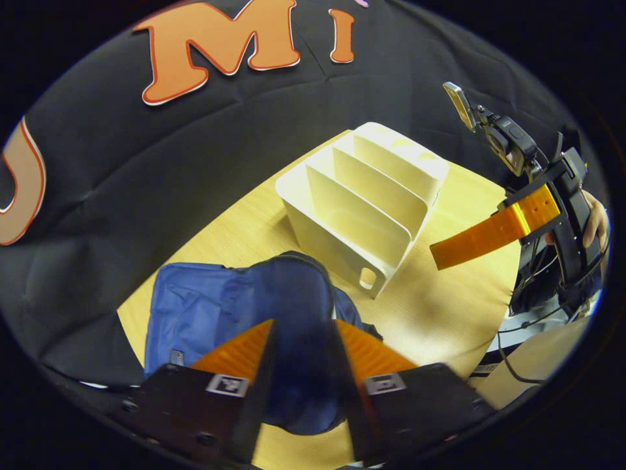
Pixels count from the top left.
Which is farther away in this picture, the schoolbag @ column 186, row 313 or pixel column 422, row 207? Reply in plain English.
In this photo, of the schoolbag @ column 186, row 313 and pixel column 422, row 207, the more distant one is pixel column 422, row 207.
Could you check which is nearer to the camera, pixel column 428, row 159 or pixel column 342, row 189? Reply in plain English.
In this photo, of pixel column 428, row 159 and pixel column 342, row 189, the one closer to the camera is pixel column 342, row 189.
Would you say pixel column 281, row 82 lies more than 16 centimetres from where the camera is? True or false?
True
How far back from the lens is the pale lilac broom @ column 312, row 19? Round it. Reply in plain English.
I can't tell, because I don't see any pale lilac broom.
